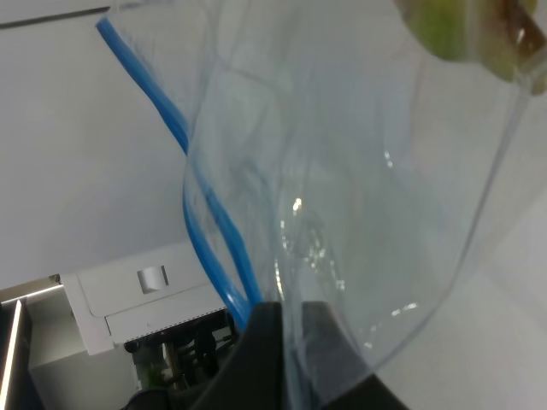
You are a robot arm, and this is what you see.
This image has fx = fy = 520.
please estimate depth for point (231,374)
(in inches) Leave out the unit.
3.4
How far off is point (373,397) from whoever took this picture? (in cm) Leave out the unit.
7.9
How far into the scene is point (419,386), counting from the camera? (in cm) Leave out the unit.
30.2
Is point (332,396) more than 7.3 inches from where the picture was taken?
no
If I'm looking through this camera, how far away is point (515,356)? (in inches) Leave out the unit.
8.7
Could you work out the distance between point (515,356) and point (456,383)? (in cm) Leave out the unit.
5.7
